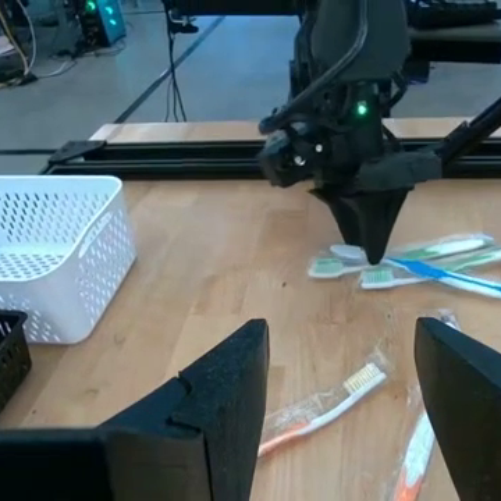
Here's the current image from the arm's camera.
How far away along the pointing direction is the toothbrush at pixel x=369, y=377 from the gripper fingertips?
approximately 18.3 centimetres

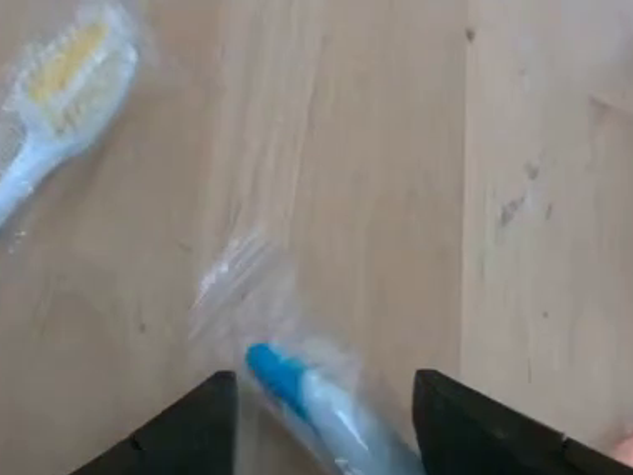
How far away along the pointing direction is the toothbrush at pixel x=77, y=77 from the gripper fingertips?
approximately 3.4 centimetres

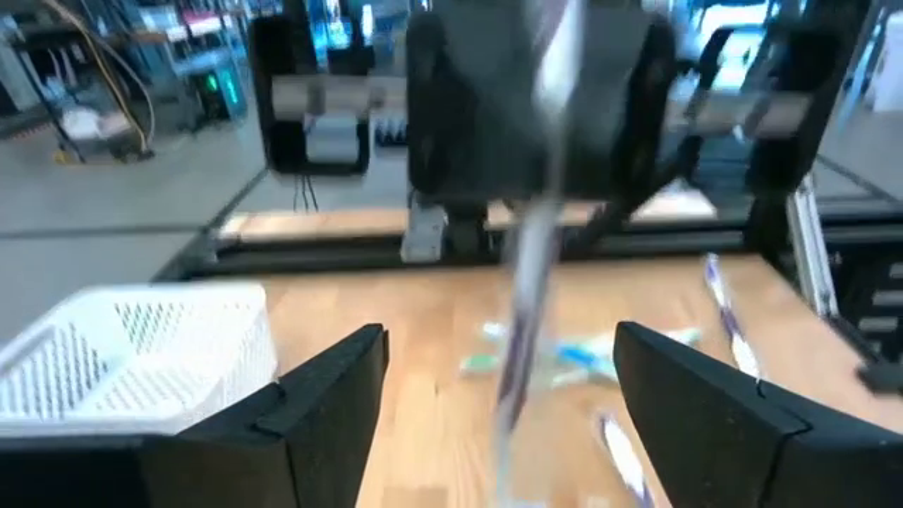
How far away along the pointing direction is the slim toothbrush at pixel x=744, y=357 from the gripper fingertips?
approximately 25.8 centimetres

